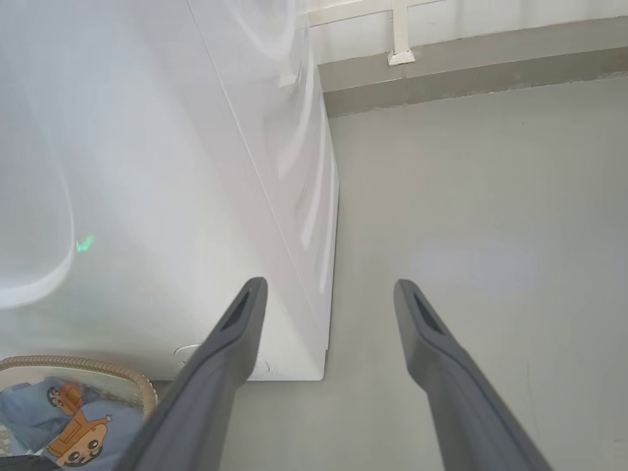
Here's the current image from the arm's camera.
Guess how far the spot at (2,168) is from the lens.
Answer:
8.0 inches
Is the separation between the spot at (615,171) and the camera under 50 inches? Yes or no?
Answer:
yes
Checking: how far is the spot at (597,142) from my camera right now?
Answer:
24.1 inches
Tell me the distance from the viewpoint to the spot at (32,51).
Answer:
5.0 inches
